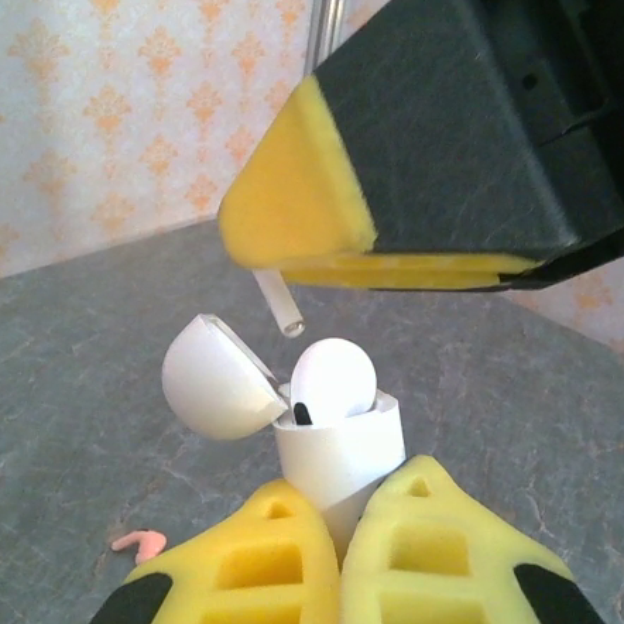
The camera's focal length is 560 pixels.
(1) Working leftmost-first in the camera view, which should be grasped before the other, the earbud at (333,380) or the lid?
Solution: the lid
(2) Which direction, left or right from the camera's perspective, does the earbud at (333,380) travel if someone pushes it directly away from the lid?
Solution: right
